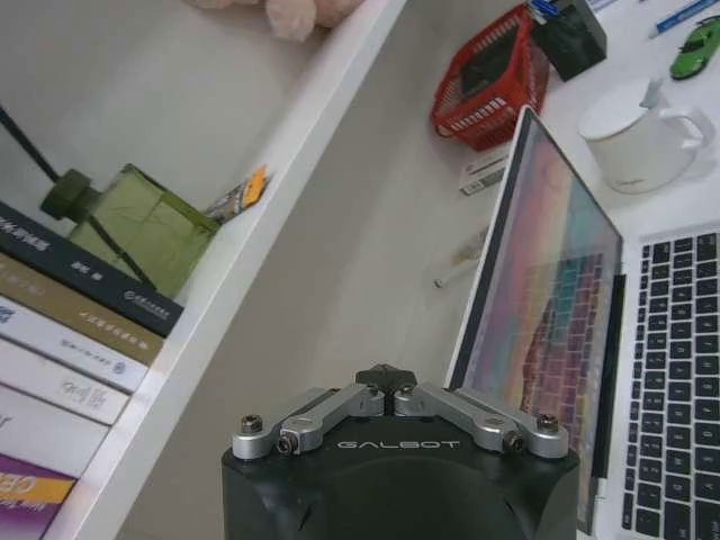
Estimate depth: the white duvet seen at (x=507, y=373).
not in frame
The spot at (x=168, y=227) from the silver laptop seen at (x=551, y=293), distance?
0.321 m
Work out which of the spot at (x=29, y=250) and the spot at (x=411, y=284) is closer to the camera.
the spot at (x=29, y=250)
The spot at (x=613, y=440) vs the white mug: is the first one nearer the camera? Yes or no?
yes
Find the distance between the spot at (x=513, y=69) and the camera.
0.685 m
